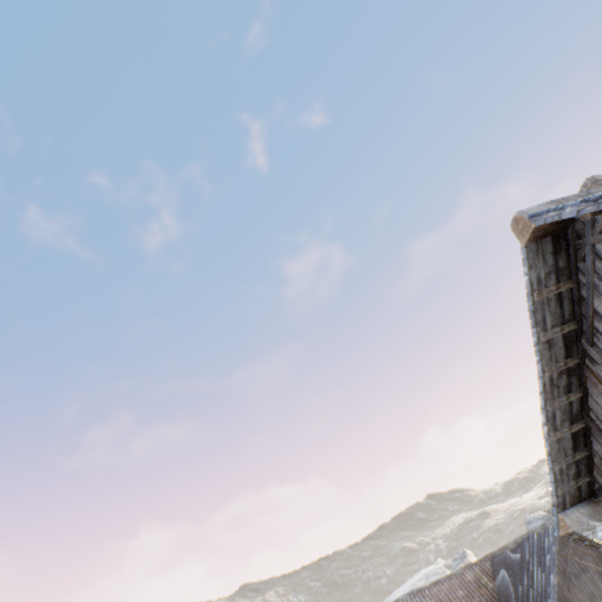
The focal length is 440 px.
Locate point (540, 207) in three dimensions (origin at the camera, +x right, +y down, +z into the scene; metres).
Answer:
(2.86, -1.08, 5.22)

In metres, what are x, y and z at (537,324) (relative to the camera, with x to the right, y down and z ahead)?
(3.00, 0.32, 5.42)

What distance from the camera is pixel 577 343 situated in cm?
563

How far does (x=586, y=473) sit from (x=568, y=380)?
1.56 metres

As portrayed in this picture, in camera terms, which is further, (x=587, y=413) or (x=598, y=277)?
(x=587, y=413)

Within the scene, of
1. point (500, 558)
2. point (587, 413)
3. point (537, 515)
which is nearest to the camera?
point (587, 413)

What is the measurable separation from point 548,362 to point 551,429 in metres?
0.97

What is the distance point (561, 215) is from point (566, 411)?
2815 millimetres

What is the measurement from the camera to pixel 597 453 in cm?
584

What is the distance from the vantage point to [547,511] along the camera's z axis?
33.5 meters

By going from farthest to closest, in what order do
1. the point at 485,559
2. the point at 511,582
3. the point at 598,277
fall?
the point at 485,559 > the point at 511,582 > the point at 598,277

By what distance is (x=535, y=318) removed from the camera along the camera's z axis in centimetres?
540

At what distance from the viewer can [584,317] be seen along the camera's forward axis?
5463 mm

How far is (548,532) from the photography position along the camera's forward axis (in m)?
14.8

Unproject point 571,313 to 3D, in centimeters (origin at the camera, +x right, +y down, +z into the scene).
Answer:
(349, 19, 553)

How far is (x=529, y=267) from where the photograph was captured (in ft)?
17.3

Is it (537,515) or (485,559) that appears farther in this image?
(537,515)

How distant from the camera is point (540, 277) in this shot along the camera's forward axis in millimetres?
5333

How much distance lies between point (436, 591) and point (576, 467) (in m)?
17.5

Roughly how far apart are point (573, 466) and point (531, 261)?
312 cm

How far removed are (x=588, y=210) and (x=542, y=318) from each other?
163cm

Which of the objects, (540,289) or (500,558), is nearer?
(540,289)

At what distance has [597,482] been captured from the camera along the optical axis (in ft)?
19.6
